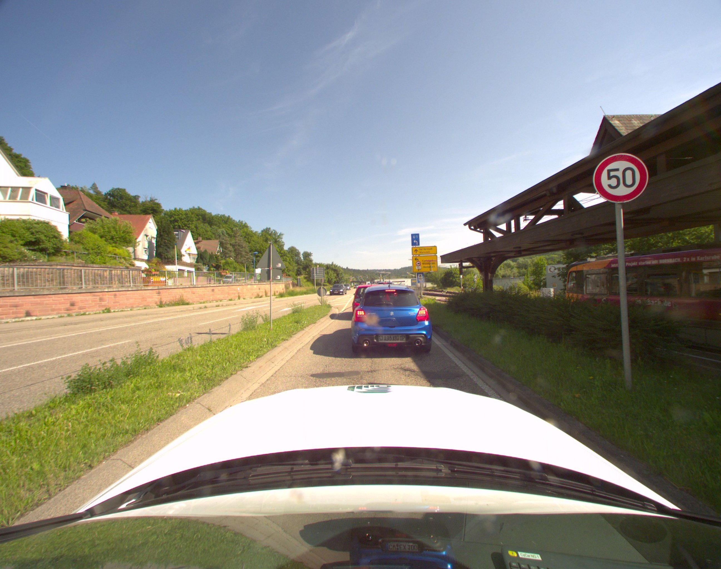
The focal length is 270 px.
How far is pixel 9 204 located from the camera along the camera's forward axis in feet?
71.9

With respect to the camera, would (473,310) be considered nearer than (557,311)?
No

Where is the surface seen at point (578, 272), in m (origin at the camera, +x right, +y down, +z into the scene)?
(14.41, -0.66, 18.25)

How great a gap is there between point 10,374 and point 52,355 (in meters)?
1.43

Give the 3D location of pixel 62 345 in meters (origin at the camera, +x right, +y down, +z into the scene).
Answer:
(-8.13, 1.65, 7.22)

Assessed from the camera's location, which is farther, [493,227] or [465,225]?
[465,225]

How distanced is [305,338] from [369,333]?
2744mm

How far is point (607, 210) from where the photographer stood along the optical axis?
5285 mm

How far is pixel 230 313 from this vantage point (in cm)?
1479

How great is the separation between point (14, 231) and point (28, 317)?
30.3 ft

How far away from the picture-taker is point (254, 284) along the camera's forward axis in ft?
93.5

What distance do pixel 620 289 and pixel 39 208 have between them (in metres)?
44.8

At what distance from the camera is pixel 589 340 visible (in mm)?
4918

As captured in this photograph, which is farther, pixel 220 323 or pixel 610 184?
pixel 220 323

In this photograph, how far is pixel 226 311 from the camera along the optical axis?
16301 millimetres

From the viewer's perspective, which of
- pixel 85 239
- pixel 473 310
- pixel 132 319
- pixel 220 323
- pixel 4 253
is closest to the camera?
pixel 473 310

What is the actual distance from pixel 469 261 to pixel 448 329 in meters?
6.72

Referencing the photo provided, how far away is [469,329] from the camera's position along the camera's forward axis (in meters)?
7.11

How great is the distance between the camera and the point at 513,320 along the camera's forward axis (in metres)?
7.28

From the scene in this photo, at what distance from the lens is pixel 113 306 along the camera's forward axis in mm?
14798

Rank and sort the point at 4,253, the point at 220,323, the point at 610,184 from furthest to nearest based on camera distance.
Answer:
the point at 4,253 > the point at 220,323 > the point at 610,184

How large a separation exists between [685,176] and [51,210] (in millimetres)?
38505

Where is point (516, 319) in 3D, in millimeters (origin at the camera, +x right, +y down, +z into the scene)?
(4033, 964, 7221)
